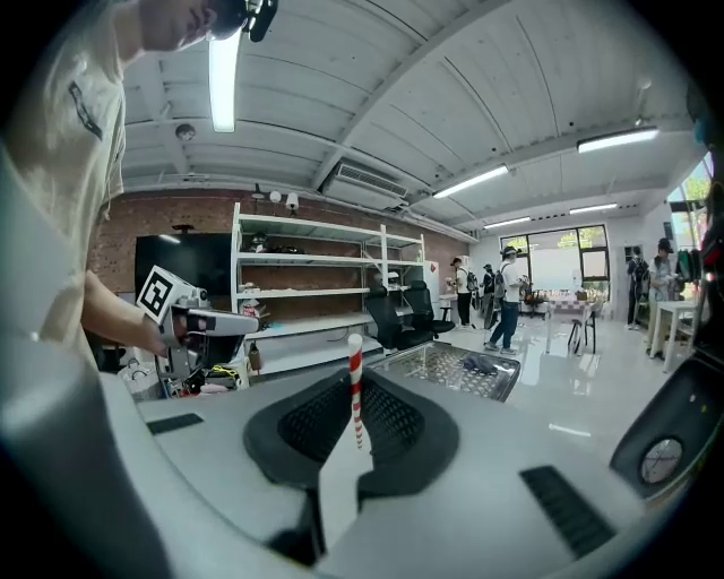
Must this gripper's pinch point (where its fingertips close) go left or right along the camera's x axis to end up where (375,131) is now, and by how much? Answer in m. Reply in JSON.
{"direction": "right", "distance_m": 0.161}

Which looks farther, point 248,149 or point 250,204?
point 250,204

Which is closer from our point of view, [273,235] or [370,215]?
[273,235]

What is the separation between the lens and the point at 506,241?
4.336 m

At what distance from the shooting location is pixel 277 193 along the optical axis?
176.6 centimetres

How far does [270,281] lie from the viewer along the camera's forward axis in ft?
7.476

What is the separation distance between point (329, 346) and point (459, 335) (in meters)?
2.572

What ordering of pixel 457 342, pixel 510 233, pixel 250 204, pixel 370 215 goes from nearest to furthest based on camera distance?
pixel 250 204 < pixel 457 342 < pixel 370 215 < pixel 510 233

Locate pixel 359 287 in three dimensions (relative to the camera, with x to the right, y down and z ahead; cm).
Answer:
(-5.5, 0.8, 306.8)

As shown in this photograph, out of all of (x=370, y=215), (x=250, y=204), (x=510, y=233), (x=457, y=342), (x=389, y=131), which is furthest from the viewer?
(x=510, y=233)

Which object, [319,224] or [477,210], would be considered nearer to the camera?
[319,224]

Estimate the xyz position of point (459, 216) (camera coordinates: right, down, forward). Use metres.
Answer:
(2.698, -1.961, 4.161)

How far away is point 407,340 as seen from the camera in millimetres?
1757

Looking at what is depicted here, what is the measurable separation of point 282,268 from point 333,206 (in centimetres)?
140.5

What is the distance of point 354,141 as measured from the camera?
180.2 cm

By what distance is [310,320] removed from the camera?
91.46 inches

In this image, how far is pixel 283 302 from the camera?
2385 mm

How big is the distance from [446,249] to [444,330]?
11.249ft

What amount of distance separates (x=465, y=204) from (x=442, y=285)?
2.270 m

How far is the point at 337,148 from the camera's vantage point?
169.7 cm

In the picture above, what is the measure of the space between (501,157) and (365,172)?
203.4cm

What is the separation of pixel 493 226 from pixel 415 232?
7.447ft

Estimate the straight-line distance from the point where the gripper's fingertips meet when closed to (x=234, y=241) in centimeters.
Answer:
196.5

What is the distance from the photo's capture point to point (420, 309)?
2.689 meters

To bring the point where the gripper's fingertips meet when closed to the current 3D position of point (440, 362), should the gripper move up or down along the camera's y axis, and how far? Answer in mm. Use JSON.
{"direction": "down", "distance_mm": 367}

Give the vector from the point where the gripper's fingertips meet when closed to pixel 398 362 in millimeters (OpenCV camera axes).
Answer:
(214, 373, 806)

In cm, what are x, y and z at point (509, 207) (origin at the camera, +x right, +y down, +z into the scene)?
(342.3, -185.8, 302.9)
